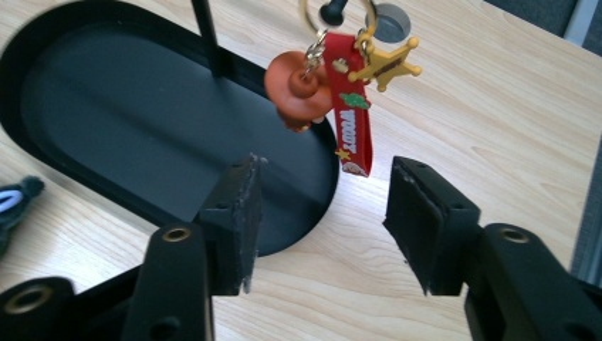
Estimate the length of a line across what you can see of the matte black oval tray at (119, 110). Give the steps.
Physical size ~ 15.0 cm
Opposite edges: (125, 206), (210, 47)
Size in pixels = sqrt((210 - 125)**2 + (206 - 47)**2) = 180 px
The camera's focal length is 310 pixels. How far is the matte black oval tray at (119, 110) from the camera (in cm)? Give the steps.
Distance = focal length * physical size / size in pixels = 310 * 15.0 / 180 = 25.8 cm
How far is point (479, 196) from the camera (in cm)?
29.0
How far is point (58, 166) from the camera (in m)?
0.256
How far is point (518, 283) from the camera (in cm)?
5.7
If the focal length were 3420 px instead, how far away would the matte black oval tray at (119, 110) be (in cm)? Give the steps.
Distance = focal length * physical size / size in pixels = 3420 * 15.0 / 180 = 285.0 cm
